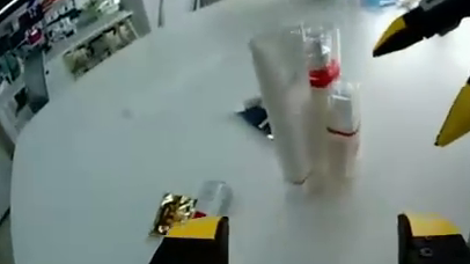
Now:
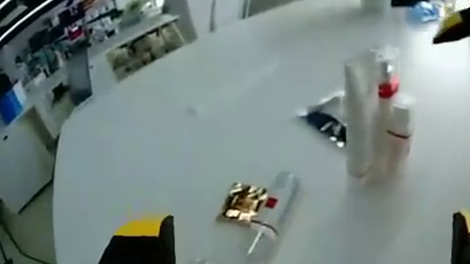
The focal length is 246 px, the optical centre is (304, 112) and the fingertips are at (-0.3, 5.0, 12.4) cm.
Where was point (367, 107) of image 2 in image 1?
[292, 97]
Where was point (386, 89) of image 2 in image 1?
[321, 77]
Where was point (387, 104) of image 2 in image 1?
[323, 95]
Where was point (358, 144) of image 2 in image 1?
[286, 142]
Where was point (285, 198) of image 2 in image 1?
[214, 211]
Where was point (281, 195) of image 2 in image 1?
[210, 208]
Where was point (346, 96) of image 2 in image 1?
[263, 84]
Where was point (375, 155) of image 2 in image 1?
[314, 157]
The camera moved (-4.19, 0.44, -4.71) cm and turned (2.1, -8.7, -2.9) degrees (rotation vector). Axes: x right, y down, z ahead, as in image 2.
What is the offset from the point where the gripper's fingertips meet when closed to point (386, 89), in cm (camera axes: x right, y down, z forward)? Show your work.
Same point in image 1: (321, 77)
Lens distortion: too large to triangulate
Depth ≈ 26.1 cm
Right of the camera ≈ 9.1 cm
Down from the camera ≈ -2.5 cm
From the fingertips = (right, down, depth) - fingertips = (9.1, -2.5, 26.1) - (-0.3, 5.0, 12.4) = (9.4, -7.5, 13.7) cm
Is that point where the fingertips would close? no
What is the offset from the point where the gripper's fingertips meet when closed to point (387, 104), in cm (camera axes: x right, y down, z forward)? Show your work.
Same point in image 1: (323, 95)
Lens distortion: too large to triangulate
Depth ≈ 26.5 cm
Right of the camera ≈ 9.3 cm
Down from the camera ≈ -0.8 cm
From the fingertips = (right, down, depth) - fingertips = (9.3, -0.8, 26.5) - (-0.3, 5.0, 12.4) = (9.6, -5.8, 14.1) cm
Is that point where the fingertips would close? no
